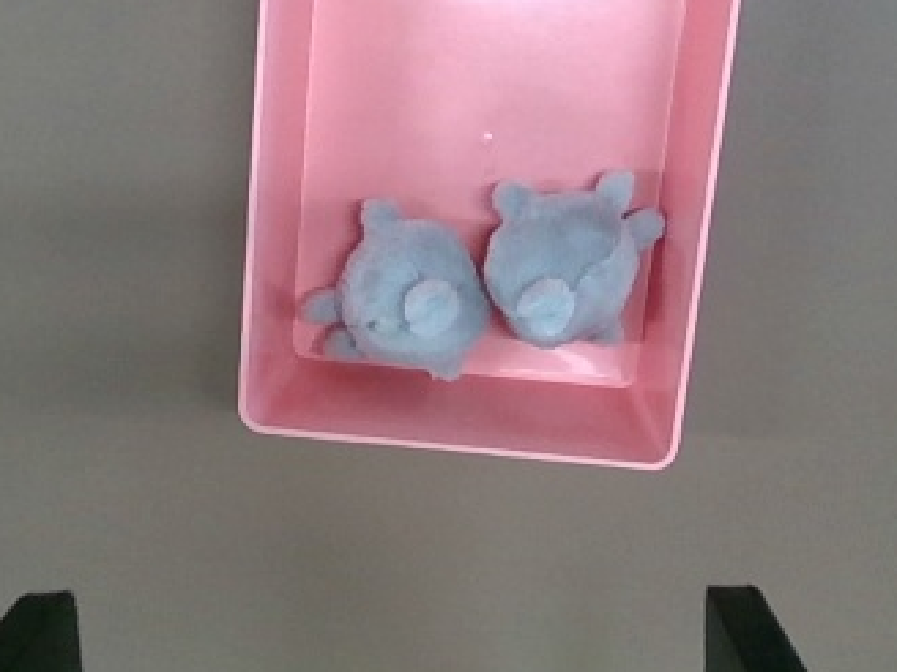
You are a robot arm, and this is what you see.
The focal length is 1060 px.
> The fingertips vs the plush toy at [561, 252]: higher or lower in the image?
lower
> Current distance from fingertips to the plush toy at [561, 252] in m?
0.432 m
